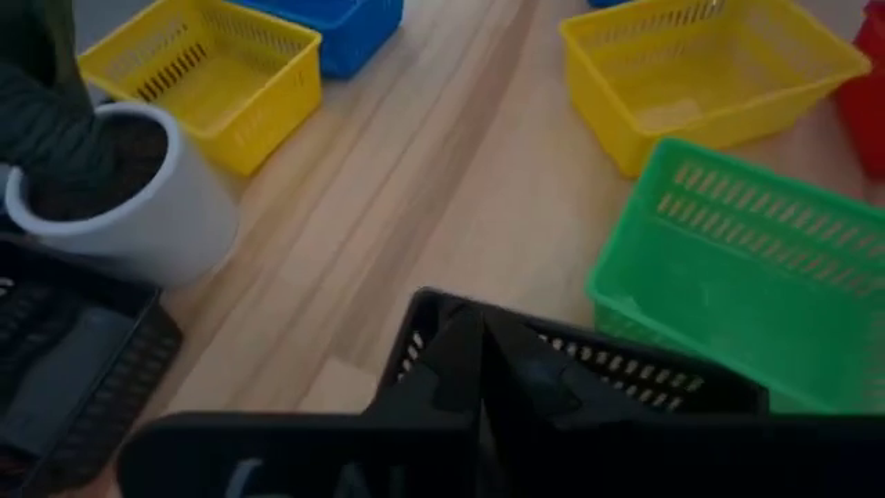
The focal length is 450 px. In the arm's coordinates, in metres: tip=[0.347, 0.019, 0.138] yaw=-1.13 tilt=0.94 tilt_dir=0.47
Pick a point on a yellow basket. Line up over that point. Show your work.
Yellow basket: pixel (208, 60)
Where the gripper would land: (481, 447)
Gap right in the image ≈ -0.223 m
Gap up in the image ≈ 0.311 m
Image right, in the arm's axes = (cos(yaw), sin(yaw)) = (cos(-1.13), sin(-1.13)) = (0.427, -0.904)
Image up, in the arm's axes = (-sin(yaw), cos(yaw)) = (0.904, 0.427)
Move = gap right * image right + gap up * image up = -0.223 * (0.427, -0.904) + 0.311 * (0.904, 0.427) = (0.186, 0.334) m
Target = tip + move = (0.347, 0.019) + (0.186, 0.334) = (0.533, 0.353) m
Length of the move = sqrt(0.186^2 + 0.334^2) = 0.382 m
Lined up before the move (within 0.02 m)? 0.382 >= 0.02, so no
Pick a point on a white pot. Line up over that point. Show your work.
White pot: pixel (161, 237)
Where the gripper would land: (481, 447)
Gap right in the image ≈ -0.170 m
Gap up in the image ≈ 0.098 m
Image right, in the arm's axes = (cos(yaw), sin(yaw)) = (cos(-1.13), sin(-1.13)) = (0.427, -0.904)
Image up, in the arm's axes = (-sin(yaw), cos(yaw)) = (0.904, 0.427)
Move = gap right * image right + gap up * image up = -0.170 * (0.427, -0.904) + 0.098 * (0.904, 0.427) = (0.016, 0.196) m
Target = tip + move = (0.347, 0.019) + (0.016, 0.196) = (0.363, 0.215) m
Length of the move = sqrt(0.016^2 + 0.196^2) = 0.197 m
Lined up before the move (within 0.02 m)? 0.197 >= 0.02, so no
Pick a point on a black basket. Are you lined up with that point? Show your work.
Black basket: pixel (57, 471)
Where the gripper would land: (481, 447)
Gap right in the image ≈ -0.194 m
Gap up in the image ≈ -0.013 m
Image right, in the arm's axes = (cos(yaw), sin(yaw)) = (cos(-1.13), sin(-1.13)) = (0.427, -0.904)
Image up, in the arm's axes = (-sin(yaw), cos(yaw)) = (0.904, 0.427)
Move = gap right * image right + gap up * image up = -0.194 * (0.427, -0.904) + (-0.013) * (0.904, 0.427) = (-0.095, 0.170) m
Target = tip + move = (0.347, 0.019) + (-0.095, 0.170) = (0.252, 0.189) m
Length of the move = sqrt((-0.095)^2 + 0.170^2) = 0.195 m
Lined up (within 0.02 m)? 0.195 >= 0.02, so no
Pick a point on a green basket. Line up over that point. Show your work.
Green basket: pixel (739, 278)
Where the gripper would land: (481, 447)
Gap right in the image ≈ 0.160 m
Gap up in the image ≈ 0.091 m
Image right, in the arm's axes = (cos(yaw), sin(yaw)) = (cos(-1.13), sin(-1.13)) = (0.427, -0.904)
Image up, in the arm's axes = (-sin(yaw), cos(yaw)) = (0.904, 0.427)
Move = gap right * image right + gap up * image up = 0.160 * (0.427, -0.904) + 0.091 * (0.904, 0.427) = (0.151, -0.106) m
Target = tip + move = (0.347, 0.019) + (0.151, -0.106) = (0.498, -0.087) m
Length of the move = sqrt(0.151^2 + (-0.106)^2) = 0.184 m
Lined up before the move (within 0.02 m)? 0.184 >= 0.02, so no
